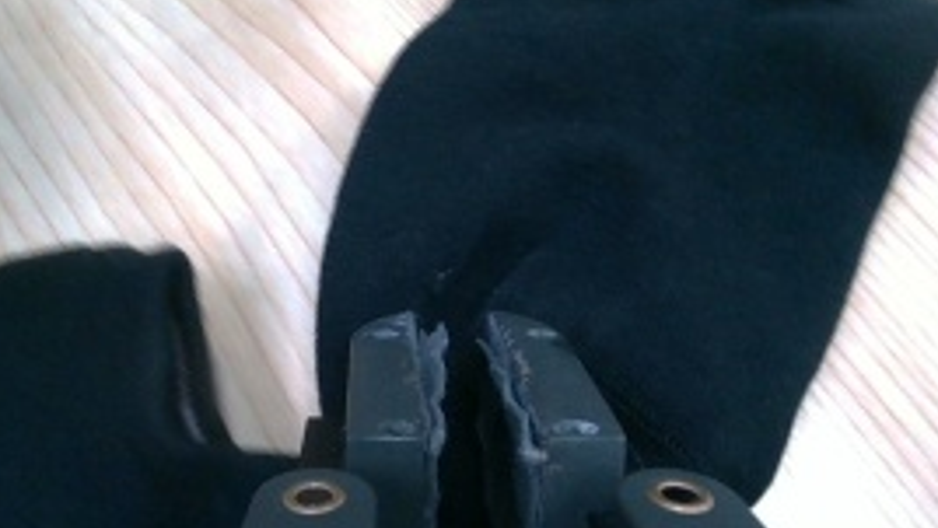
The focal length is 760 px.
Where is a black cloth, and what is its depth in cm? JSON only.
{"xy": [635, 127], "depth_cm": 11.2}
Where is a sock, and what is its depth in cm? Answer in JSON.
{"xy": [19, 470], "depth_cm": 9.7}
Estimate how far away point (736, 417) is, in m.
0.091
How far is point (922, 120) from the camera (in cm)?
11.8
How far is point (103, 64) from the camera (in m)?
0.160
